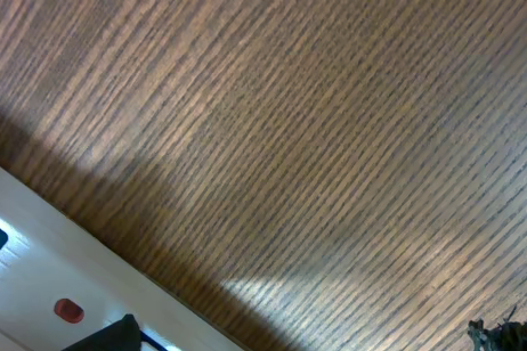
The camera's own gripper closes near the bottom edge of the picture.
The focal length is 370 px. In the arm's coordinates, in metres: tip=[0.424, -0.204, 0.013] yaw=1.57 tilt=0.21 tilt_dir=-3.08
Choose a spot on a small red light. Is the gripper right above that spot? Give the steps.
Small red light: pixel (66, 309)
Spot straight below the gripper: (318, 299)
Gap right in the image ≈ -0.067 m
Gap up in the image ≈ 0.006 m (measured parallel to the ground, though from here the point appears below the landing spot)
Image right, in the arm's axes = (cos(yaw), sin(yaw)) = (cos(1.57), sin(1.57)) = (0.001, 1.000)
Image up, in the arm's axes = (-sin(yaw), cos(yaw)) = (-1.000, 0.001)
Move = gap right × image right + gap up × image up = -0.067 × (0.001, 1.000) + 0.006 × (-1.000, 0.001) = (-0.006, -0.067) m
New position = tip + move = (0.424, -0.204) + (-0.006, -0.067) = (0.418, -0.271) m
Length of the move = √((-0.006)² + (-0.067)²) = 0.067 m
Lined up (within 0.02 m)? 0.067 ≥ 0.02, so no
